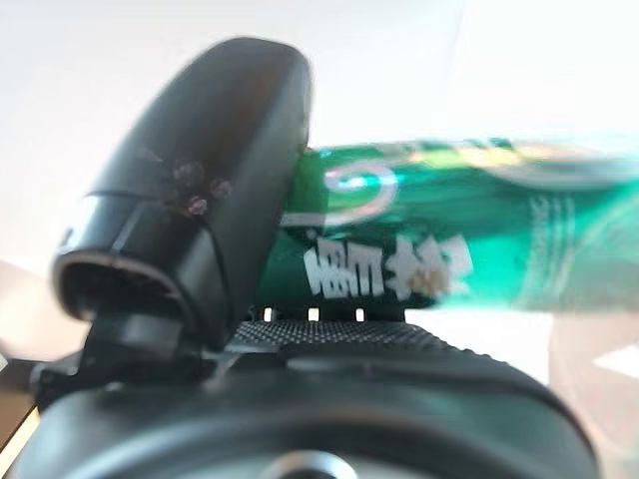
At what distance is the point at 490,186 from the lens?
0.078 meters

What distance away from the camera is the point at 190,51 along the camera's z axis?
28.6cm

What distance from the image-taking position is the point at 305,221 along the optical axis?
0.255 feet

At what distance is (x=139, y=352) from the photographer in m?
0.050

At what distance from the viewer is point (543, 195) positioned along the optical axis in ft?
0.255
